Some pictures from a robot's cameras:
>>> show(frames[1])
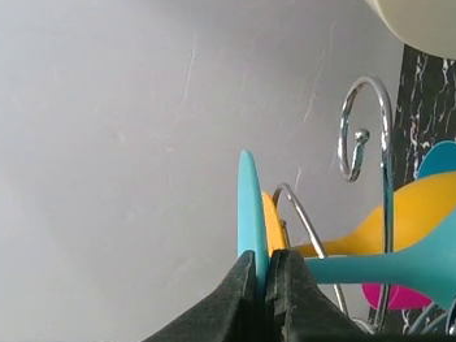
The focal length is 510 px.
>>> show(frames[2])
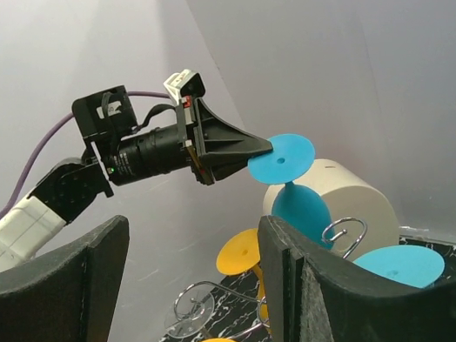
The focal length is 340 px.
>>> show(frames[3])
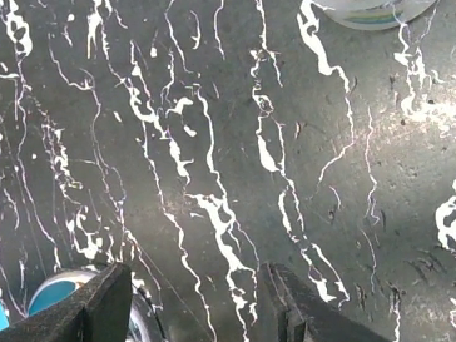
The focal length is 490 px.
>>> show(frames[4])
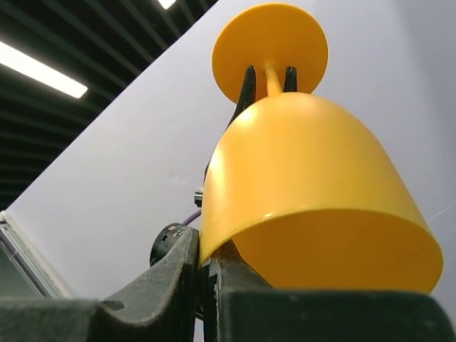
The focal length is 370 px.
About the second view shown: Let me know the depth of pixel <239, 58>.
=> Depth: 911 millimetres.
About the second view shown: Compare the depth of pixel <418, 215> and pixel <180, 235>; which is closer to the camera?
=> Pixel <418, 215> is nearer the lens.
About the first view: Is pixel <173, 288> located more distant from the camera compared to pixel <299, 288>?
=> yes
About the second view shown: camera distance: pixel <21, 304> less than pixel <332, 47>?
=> yes
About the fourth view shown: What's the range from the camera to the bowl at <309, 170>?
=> About 112 millimetres.
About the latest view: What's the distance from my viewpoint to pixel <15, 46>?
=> 1984 millimetres or so.
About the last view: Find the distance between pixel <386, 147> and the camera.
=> It's 720 millimetres away.
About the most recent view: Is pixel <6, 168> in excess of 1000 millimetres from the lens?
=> yes
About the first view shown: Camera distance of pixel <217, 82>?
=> About 762 millimetres from the camera.
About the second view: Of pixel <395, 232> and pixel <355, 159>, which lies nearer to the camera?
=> pixel <395, 232>
